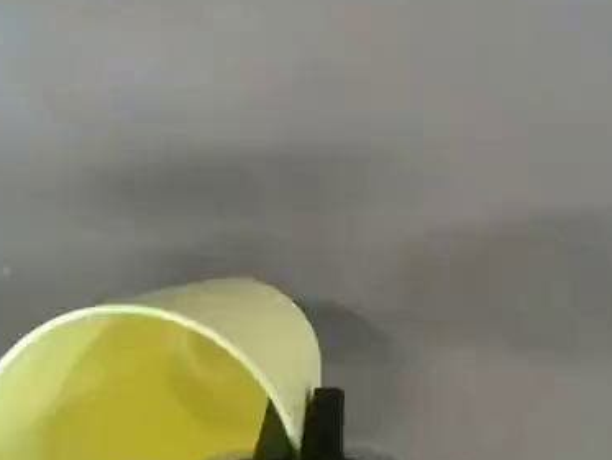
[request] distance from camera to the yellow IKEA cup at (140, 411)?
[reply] Close to 206mm.
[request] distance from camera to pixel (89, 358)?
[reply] Close to 188mm.
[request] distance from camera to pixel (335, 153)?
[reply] Close to 317mm.
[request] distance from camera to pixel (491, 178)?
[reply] Close to 300mm.
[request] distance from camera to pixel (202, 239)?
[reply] Close to 348mm.
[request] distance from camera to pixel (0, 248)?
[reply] Close to 384mm.
